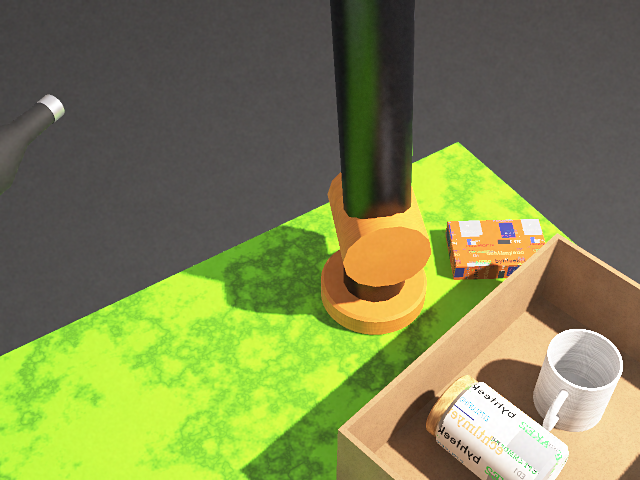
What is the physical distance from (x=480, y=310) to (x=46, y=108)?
1.832 feet

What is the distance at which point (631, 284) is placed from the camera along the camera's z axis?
1049 millimetres

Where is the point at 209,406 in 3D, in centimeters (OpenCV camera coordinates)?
(-13.7, 20.6, 107.3)

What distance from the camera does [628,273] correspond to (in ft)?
7.180

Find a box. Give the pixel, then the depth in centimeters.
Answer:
[491,246], 121.1 centimeters

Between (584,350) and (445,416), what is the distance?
0.685ft

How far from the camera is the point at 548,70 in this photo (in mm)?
2754

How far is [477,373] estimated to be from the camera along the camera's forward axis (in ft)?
3.615

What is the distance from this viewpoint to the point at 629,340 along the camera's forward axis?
110.5 centimetres

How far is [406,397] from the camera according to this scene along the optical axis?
100.1 cm

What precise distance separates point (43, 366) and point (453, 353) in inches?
20.47

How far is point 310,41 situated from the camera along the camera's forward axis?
2859mm

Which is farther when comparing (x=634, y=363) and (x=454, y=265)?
(x=454, y=265)

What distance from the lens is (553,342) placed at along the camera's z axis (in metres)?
1.022

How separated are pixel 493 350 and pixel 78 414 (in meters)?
0.529

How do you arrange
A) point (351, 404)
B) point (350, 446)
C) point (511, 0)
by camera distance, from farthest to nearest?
point (511, 0) → point (351, 404) → point (350, 446)

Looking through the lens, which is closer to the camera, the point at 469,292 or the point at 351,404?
the point at 351,404

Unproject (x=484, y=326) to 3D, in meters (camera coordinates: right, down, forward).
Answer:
(0.203, 0.107, 1.072)
